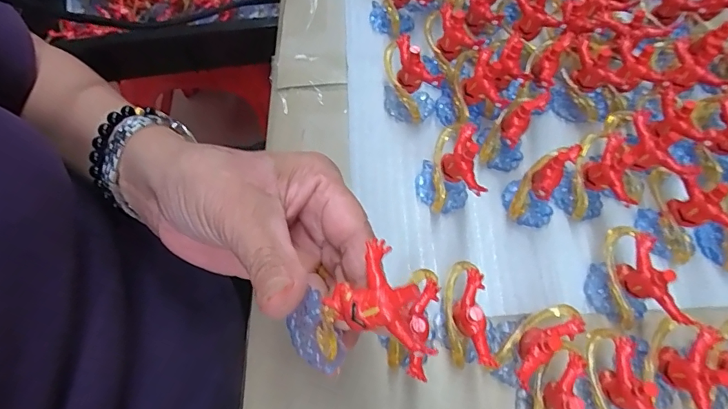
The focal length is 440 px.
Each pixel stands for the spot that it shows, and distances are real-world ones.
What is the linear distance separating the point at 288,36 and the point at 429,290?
24.0 cm

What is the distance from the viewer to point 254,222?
18.7 cm

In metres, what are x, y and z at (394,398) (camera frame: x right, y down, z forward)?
(0.018, 0.112, 0.255)

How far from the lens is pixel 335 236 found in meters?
0.204

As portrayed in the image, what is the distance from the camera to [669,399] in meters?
0.247

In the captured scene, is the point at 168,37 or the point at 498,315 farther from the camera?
the point at 168,37

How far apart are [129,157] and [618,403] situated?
0.279 m

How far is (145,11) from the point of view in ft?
2.091

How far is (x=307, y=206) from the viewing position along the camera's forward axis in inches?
8.26

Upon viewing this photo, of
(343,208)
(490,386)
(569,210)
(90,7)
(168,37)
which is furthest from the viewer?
(90,7)

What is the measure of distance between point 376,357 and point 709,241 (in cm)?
22.0

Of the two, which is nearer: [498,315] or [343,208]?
[343,208]

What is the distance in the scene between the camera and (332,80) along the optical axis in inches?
13.10

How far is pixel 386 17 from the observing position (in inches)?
13.49

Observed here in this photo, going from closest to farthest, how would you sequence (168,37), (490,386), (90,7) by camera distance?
(490,386)
(168,37)
(90,7)

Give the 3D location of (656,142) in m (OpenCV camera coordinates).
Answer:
(0.174, -0.037, 0.263)

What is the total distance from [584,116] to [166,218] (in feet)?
0.893

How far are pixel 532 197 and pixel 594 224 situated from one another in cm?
4.3

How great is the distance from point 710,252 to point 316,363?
25.7 centimetres

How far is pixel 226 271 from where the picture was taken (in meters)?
0.233

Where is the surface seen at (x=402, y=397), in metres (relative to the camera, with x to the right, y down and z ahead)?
(0.022, 0.111, 0.255)

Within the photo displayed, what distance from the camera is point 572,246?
0.280 m

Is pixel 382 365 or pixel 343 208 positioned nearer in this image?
pixel 343 208
